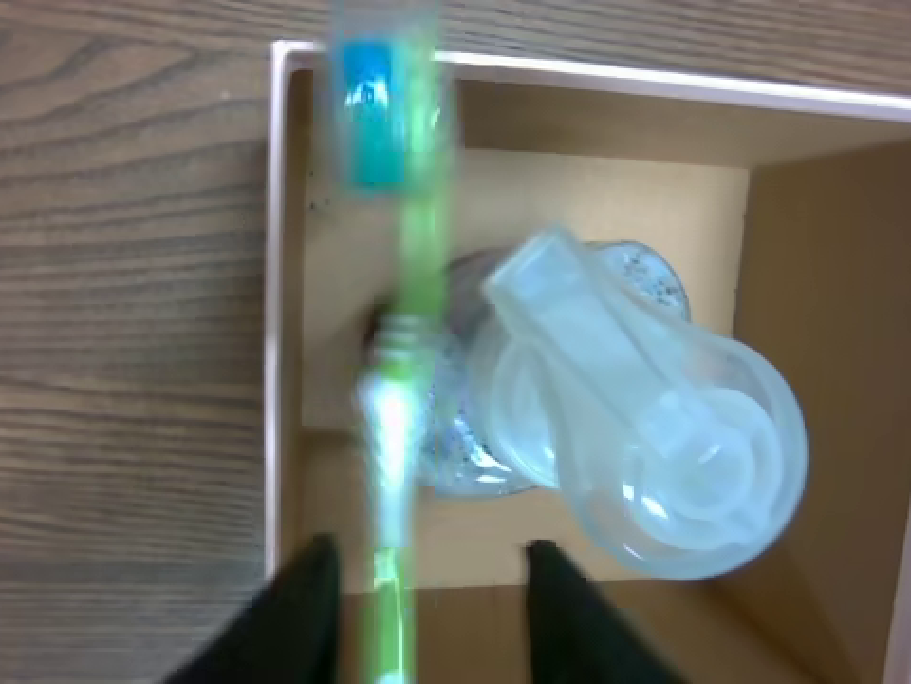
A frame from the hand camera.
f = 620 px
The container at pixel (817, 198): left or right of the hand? Should be right.
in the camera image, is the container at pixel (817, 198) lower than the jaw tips No.
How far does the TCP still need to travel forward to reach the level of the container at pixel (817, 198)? The container at pixel (817, 198): 0.145 m.
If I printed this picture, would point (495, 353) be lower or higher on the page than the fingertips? Point (495, 353) is higher in the picture.
